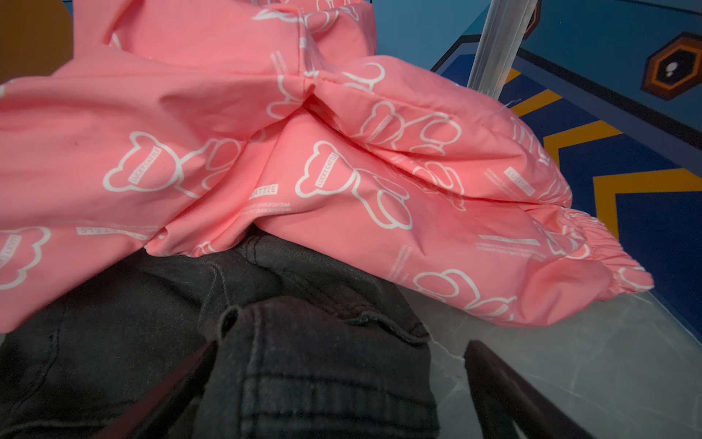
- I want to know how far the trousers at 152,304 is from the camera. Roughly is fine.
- 159 mm.
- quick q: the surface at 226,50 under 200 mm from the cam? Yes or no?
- Yes.
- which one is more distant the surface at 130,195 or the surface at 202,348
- The surface at 130,195.
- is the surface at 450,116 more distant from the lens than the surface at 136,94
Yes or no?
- Yes.
